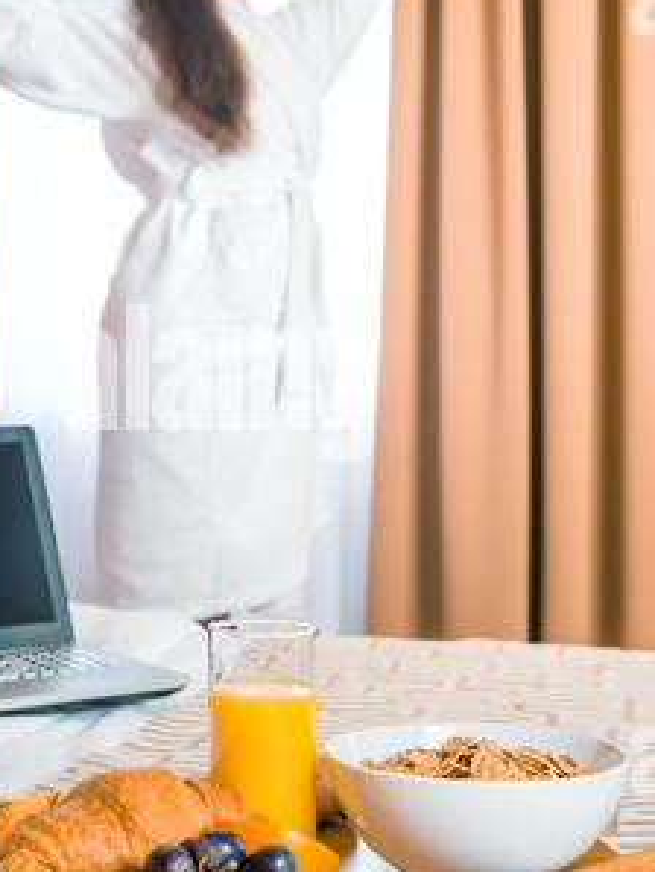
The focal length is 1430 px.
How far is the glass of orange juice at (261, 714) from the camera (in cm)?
78.3
